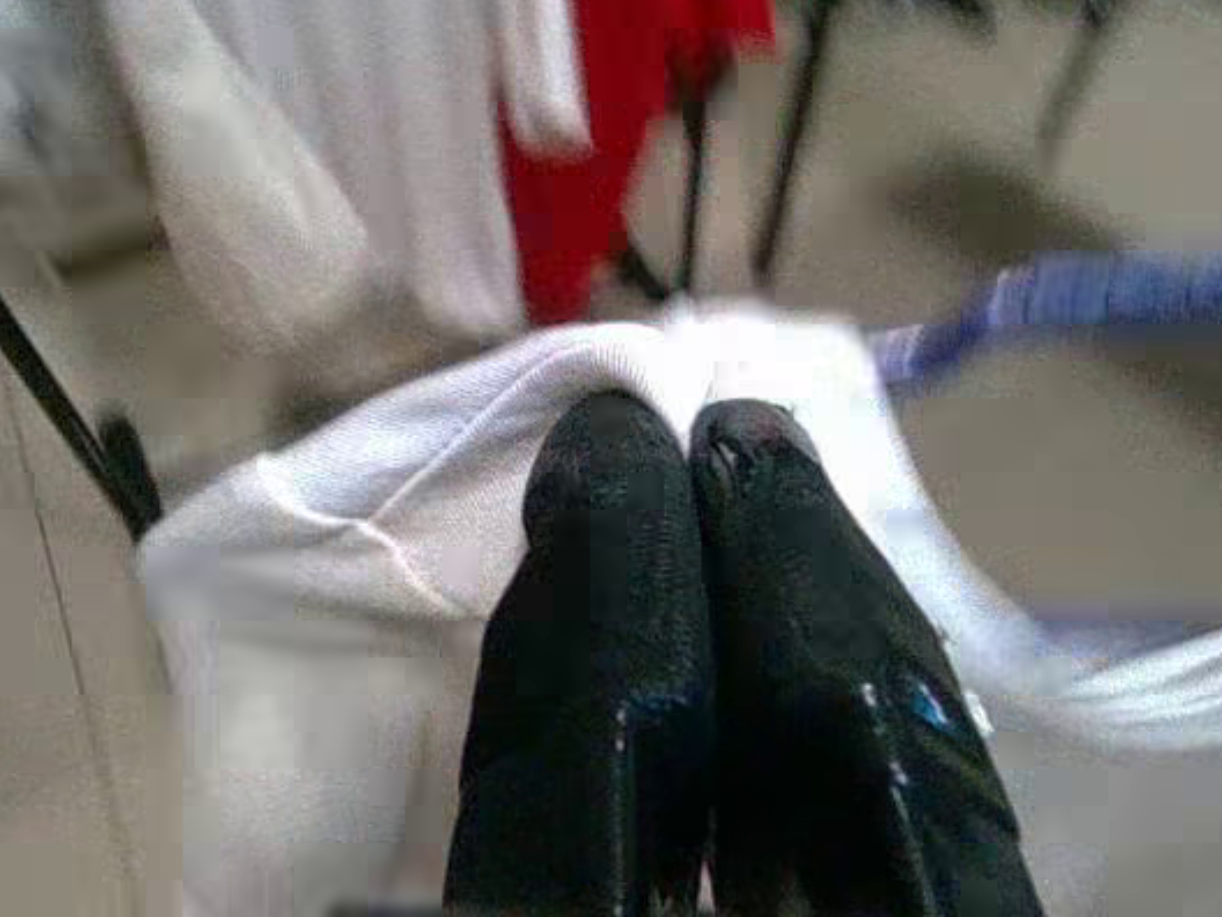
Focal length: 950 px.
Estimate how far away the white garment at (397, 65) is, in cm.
56.4
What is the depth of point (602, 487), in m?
0.073
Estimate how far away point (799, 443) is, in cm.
8.3
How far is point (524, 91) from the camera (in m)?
0.633
